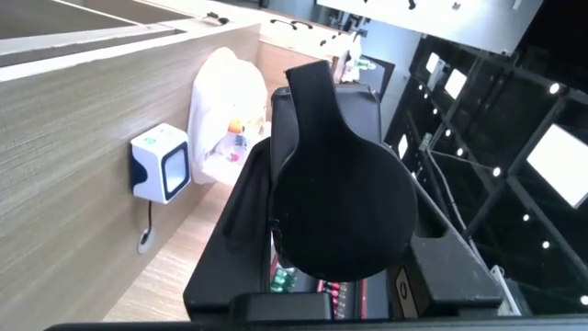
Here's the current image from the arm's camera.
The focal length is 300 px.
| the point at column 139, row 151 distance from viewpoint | 48 cm |
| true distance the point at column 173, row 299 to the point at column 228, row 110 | 42 cm |
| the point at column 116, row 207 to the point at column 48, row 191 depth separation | 14 cm |
